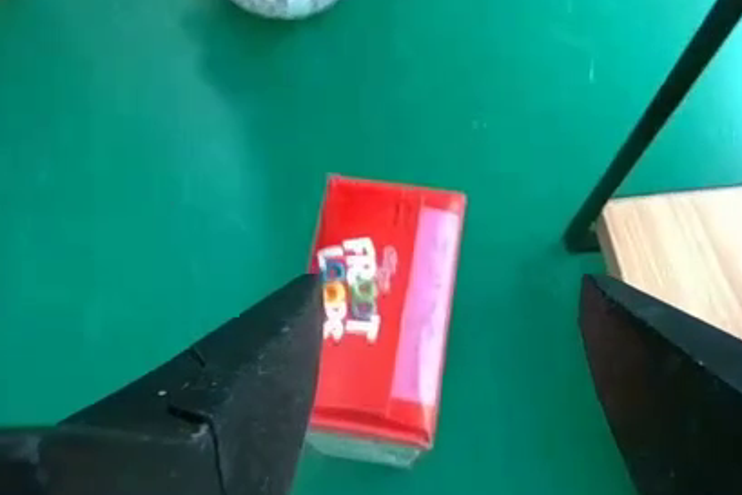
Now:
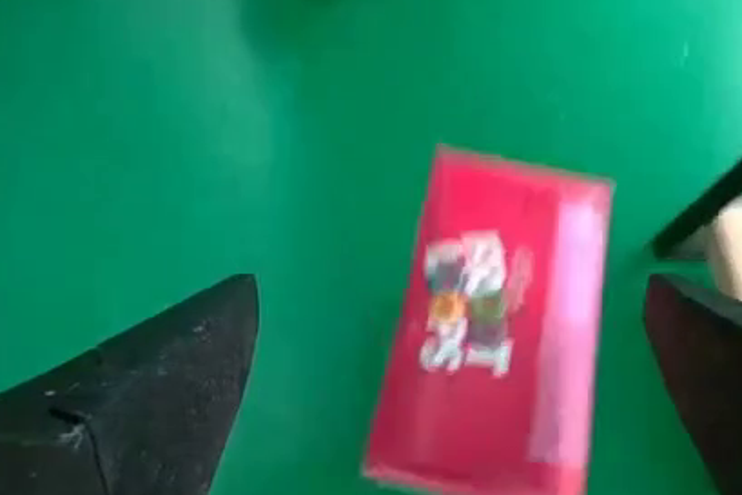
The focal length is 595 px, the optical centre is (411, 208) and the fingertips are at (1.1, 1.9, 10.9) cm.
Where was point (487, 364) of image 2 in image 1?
[361, 334]
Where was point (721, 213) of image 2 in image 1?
[603, 209]
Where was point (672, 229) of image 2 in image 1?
[574, 225]
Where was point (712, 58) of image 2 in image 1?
[617, 76]
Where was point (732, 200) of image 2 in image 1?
[610, 197]
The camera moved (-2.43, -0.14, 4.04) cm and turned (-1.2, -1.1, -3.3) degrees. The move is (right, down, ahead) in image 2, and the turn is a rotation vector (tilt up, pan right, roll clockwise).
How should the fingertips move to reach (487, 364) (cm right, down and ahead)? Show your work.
In image 1: (361, 334)
Lens distortion: small
With the camera's turn undone = (361, 334) rotated by (1.2, 1.1, 3.3) degrees = (366, 318)
Parallax in x = 366 − 487 = -121 px
Pixels from centre = 366 − 411 = -45 px
Depth = (focal length × move right − pixels from centre × move ahead) / parallax = (595 × (-2.43) − (-45) × 4.04) / (-121) = (-1445.85 − (-181.8)) / (-121) = -1264.05 / (-121) = 10.4 cm
Right of the camera = (x − centre x) × depth / focal length = (487 − 411) × 10.4 / 595 = 1.3 cm
Down from the camera = (y − centre y) × depth / focal length = (364 − 208) × 10.4 / 595 = 2.7 cm
Offset = (right, down, depth) − fingertips = (1.3, 2.7, 10.4) − (1.1, 1.9, 10.9) = (0.2, 0.8, -0.5) cm
Between the fingers? yes
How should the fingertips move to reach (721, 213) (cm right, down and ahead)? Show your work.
In image 1: (603, 209)
Lens distortion: small
With the camera's turn undone = (603, 209) rotated by (1.2, 1.1, 3.3) degrees = (616, 208)
Parallax in x = 616 − 721 = -105 px
Pixels from centre = 616 − 411 = 205 px
Depth = (focal length × move right − pixels from centre × move ahead) / parallax = (595 × (-2.43) − 205 × 4.04) / (-105) = (-1445.85 − 828.2) / (-105) = -2274.05 / (-105) = 21.7 cm
Right of the camera = (x − centre x) × depth / focal length = (721 − 411) × 21.7 / 595 = 11.3 cm
Down from the camera = (y − centre y) × depth / focal length = (213 − 208) × 21.7 / 595 = 0.2 cm
Offset = (right, down, depth) − fingertips = (11.3, 0.2, 21.7) − (1.1, 1.9, 10.9) = (10.2, -1.7, 10.8) cm
Between the fingers? no
